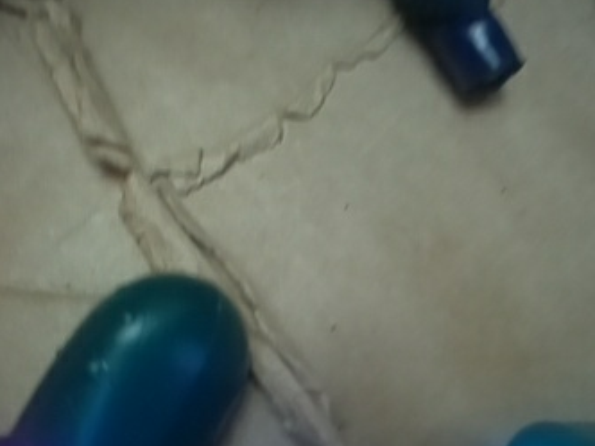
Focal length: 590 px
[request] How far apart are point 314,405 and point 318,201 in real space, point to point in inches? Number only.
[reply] 1.8
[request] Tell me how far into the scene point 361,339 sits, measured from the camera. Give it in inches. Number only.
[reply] 5.2
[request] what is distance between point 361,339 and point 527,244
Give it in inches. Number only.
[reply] 1.8
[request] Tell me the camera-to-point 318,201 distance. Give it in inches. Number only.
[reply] 5.5
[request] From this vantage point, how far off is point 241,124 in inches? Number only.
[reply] 5.6
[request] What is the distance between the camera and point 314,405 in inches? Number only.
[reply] 4.9
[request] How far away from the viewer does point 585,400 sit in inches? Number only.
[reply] 5.2
